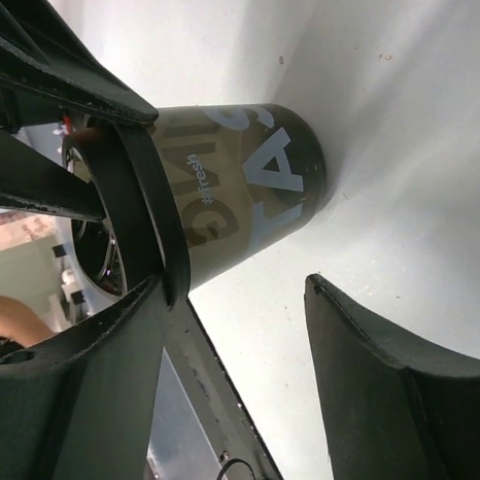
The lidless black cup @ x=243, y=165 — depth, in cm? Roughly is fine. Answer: 16cm.
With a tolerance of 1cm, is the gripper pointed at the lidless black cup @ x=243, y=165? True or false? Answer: False.
